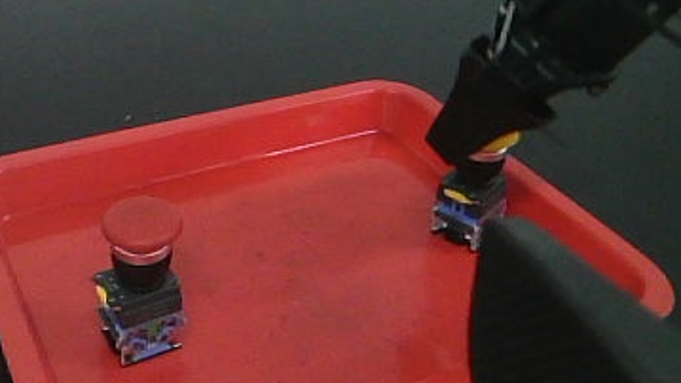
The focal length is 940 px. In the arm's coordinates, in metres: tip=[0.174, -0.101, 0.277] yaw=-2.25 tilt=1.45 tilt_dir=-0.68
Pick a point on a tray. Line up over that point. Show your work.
Tray: at (327, 300)
Spot straight below the gripper: below the picture
Offset right in the picture ~ 0.074 m
Offset up in the picture ~ 0.289 m
Picture right, in the arm's axes = (cos(yaw), sin(yaw)) = (cos(-2.25), sin(-2.25)) = (-0.628, -0.778)
Picture up, in the arm's axes = (-sin(yaw), cos(yaw)) = (0.778, -0.628)
Move = offset right * picture right + offset up * picture up = 0.074 * (-0.628, -0.778) + 0.289 * (0.778, -0.628) = (0.178, -0.239) m
New position = tip + move = (0.174, -0.101) + (0.178, -0.239) = (0.352, -0.340) m
Distance to move = sqrt(0.178**2 + (-0.239)**2) = 0.298 m
Lined up to begin with (within 0.02 m)? 0.298 >= 0.02, so no
